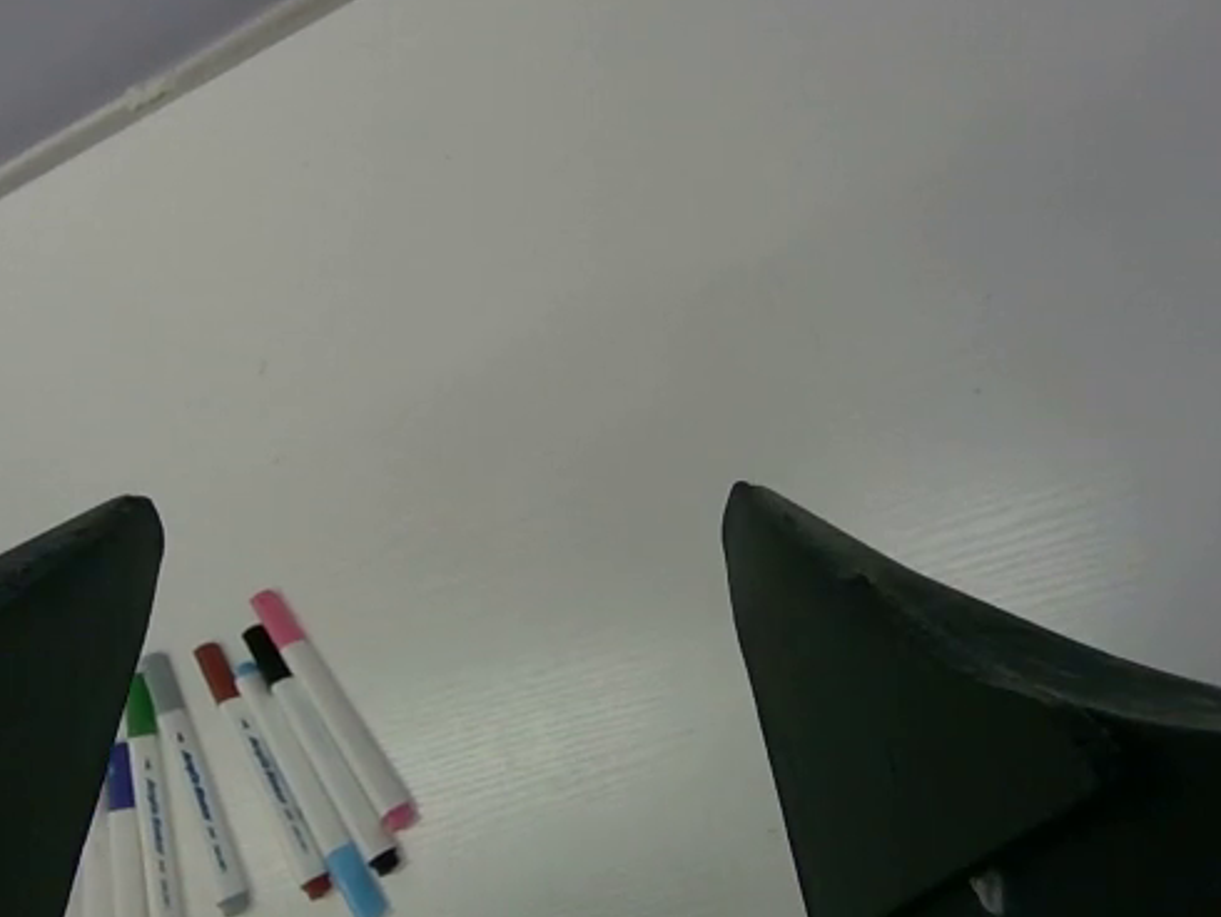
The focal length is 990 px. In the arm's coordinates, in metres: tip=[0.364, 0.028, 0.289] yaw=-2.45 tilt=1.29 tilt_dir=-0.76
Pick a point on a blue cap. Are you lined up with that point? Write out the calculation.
Blue cap: at (360, 888)
Where the gripper would land, going straight down: (736, 675)
Offset right in the image ~ -0.158 m
Offset up in the image ~ -0.077 m
Image right, in the arm's axes = (cos(yaw), sin(yaw)) = (cos(-2.45), sin(-2.45)) = (-0.770, -0.638)
Image up, in the arm's axes = (-sin(yaw), cos(yaw)) = (0.638, -0.770)
Move = offset right * image right + offset up * image up = -0.158 * (-0.770, -0.638) + (-0.077) * (0.638, -0.770) = (0.073, 0.160) m
Target = tip + move = (0.364, 0.028) + (0.073, 0.160) = (0.437, 0.188) m
Length of the move = sqrt(0.073**2 + 0.160**2) = 0.176 m
Lined up (within 0.02 m)? 0.176 >= 0.02, so no
